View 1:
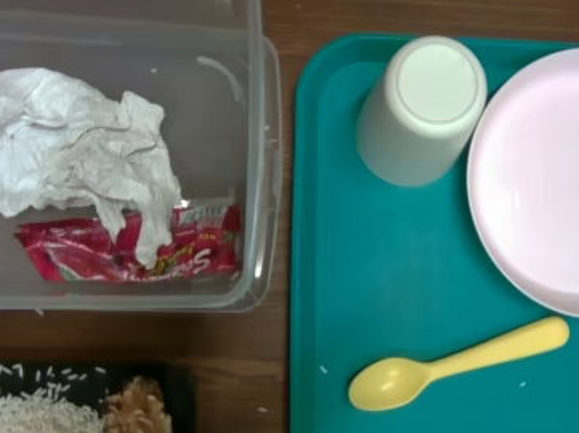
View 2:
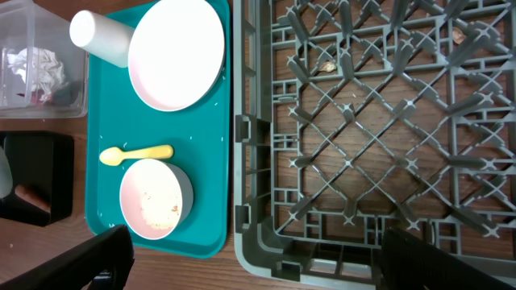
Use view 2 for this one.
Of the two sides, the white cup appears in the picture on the left.
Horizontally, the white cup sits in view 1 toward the right.
